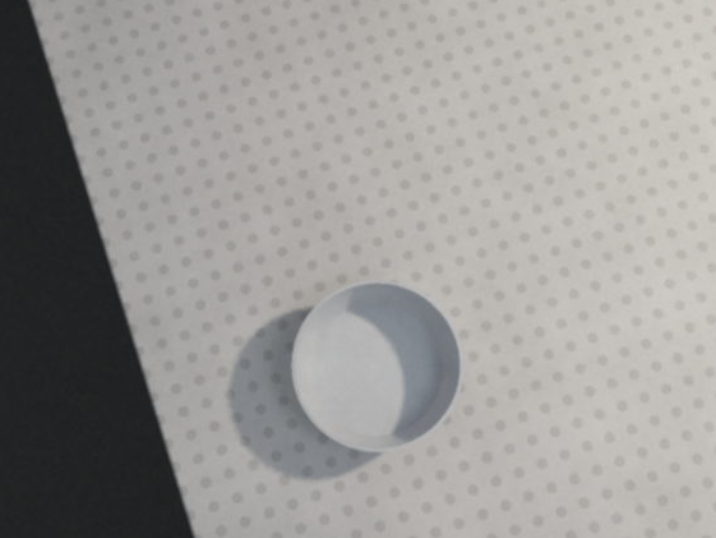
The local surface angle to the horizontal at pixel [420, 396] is 0 deg.
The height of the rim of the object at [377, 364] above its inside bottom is 1.4 in.
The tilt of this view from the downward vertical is 13 deg.
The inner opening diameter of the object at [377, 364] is 4.1 in.
